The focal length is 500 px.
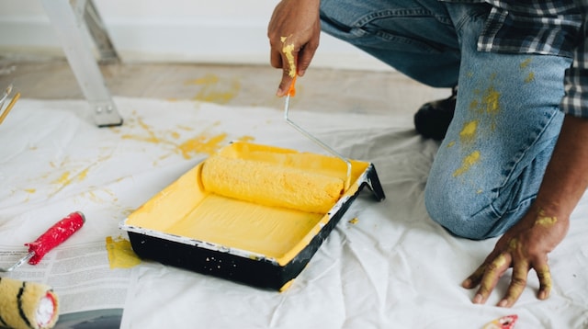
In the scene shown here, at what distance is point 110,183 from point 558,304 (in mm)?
906

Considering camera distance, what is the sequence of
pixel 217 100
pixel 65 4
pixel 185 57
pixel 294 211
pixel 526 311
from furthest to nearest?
1. pixel 185 57
2. pixel 217 100
3. pixel 65 4
4. pixel 294 211
5. pixel 526 311

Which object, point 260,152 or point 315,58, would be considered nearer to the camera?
point 260,152

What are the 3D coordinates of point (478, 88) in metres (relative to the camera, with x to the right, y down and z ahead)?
(0.33, -0.14, 0.91)

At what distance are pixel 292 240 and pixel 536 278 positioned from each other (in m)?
0.40

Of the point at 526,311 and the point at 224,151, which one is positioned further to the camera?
the point at 224,151

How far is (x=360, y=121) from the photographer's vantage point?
1387 mm

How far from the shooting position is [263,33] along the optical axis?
5.99 feet

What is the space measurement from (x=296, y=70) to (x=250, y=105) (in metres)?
0.64

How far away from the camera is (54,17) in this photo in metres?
1.23

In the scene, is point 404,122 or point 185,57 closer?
point 404,122

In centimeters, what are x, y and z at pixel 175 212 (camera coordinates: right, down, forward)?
(-22, 9, 95)

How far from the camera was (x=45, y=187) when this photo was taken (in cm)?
112

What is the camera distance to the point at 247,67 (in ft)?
6.11

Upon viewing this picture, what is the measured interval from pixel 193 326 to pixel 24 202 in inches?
22.1

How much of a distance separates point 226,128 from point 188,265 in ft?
2.01

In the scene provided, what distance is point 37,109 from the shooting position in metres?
1.46

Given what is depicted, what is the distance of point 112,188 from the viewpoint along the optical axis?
1.11 metres

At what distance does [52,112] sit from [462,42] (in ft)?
3.67

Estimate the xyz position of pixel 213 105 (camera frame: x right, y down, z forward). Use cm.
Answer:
(-24, -18, 152)

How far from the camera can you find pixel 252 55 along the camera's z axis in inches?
73.7

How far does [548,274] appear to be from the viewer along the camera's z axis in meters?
0.76

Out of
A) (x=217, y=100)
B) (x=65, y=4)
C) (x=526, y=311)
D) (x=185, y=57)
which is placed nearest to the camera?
(x=526, y=311)
